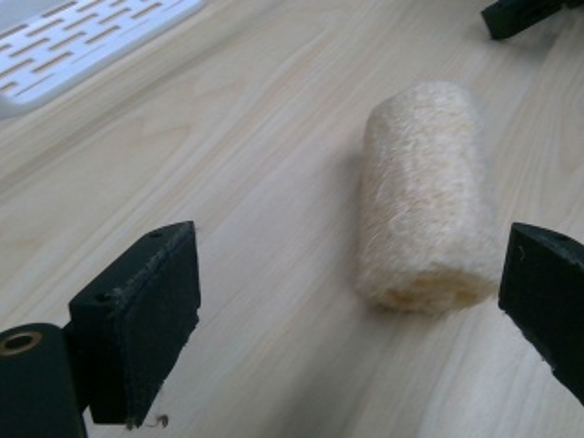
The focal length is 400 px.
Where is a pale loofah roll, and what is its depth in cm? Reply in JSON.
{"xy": [429, 250], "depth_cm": 11.8}
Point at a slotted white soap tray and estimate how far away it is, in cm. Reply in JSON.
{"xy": [15, 50], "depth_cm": 20.7}
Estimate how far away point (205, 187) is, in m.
0.176
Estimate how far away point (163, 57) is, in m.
0.218
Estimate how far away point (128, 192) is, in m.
0.170
